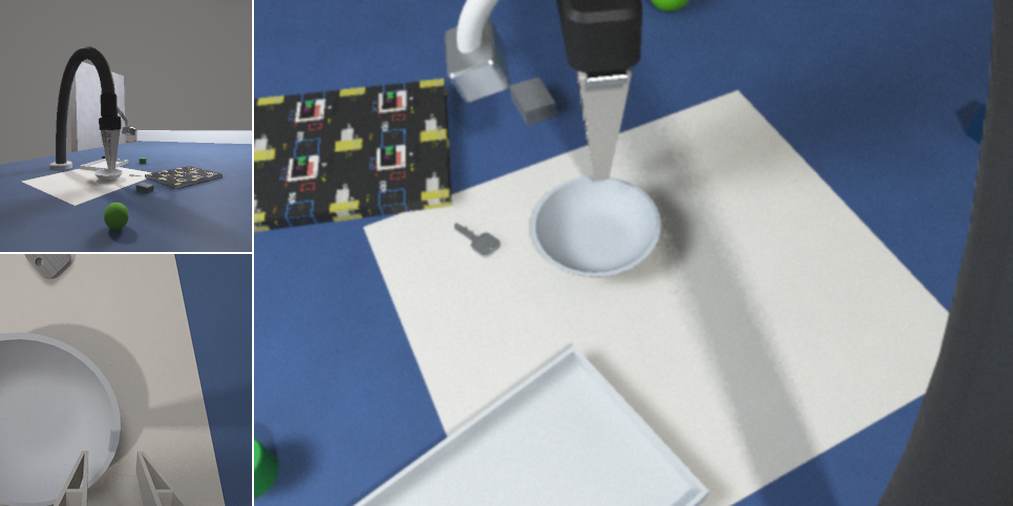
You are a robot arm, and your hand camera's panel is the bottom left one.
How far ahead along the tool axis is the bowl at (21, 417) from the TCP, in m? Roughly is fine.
0.03 meters.

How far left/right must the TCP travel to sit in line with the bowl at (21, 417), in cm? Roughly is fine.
Left: 5 centimeters.

